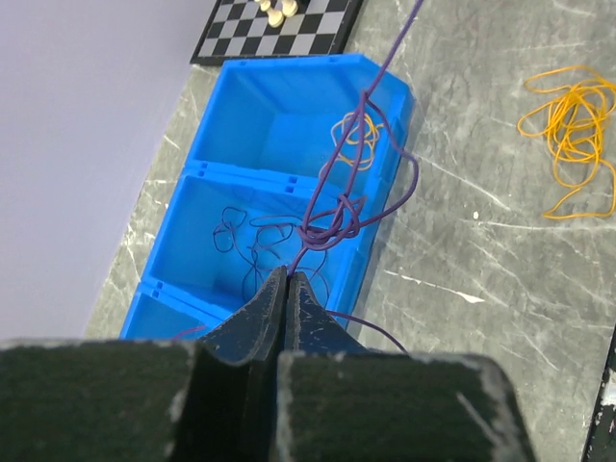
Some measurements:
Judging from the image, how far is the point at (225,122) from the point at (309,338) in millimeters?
Around 465mm.

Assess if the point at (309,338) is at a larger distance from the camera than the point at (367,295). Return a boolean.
False

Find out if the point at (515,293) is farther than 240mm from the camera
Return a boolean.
True

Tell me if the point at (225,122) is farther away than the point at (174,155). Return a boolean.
False

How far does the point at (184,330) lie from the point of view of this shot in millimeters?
Around 508mm.

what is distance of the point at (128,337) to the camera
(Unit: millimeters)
Around 447mm.

